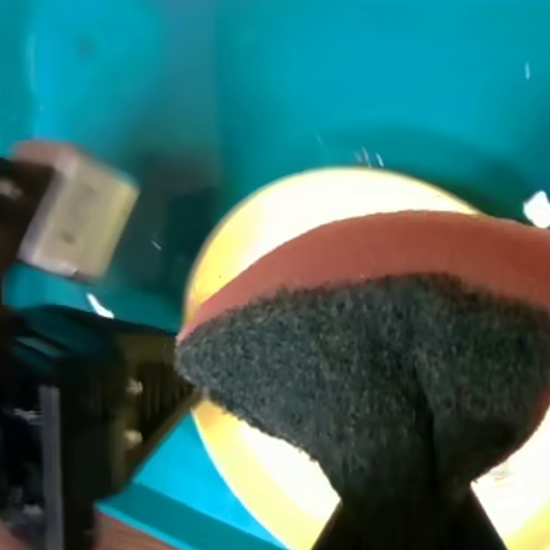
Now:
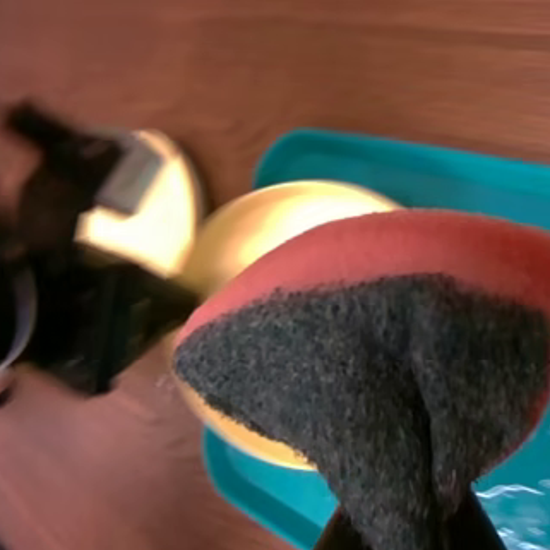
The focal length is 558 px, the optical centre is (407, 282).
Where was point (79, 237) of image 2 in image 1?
moved
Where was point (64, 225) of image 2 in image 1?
moved
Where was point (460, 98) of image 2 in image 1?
out of view
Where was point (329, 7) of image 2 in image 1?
out of view
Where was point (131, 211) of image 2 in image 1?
moved
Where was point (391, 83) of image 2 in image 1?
out of view
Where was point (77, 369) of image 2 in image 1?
moved
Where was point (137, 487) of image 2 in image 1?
out of view
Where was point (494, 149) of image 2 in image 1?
out of view
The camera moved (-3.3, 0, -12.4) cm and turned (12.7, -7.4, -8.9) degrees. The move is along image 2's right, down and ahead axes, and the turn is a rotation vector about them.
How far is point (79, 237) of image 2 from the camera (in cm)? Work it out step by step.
In image 1: it moved, so can't triangulate
Estimated depth ≈ 27.4 cm
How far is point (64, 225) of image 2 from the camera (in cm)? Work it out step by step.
In image 1: it moved, so can't triangulate
Estimated depth ≈ 27.1 cm
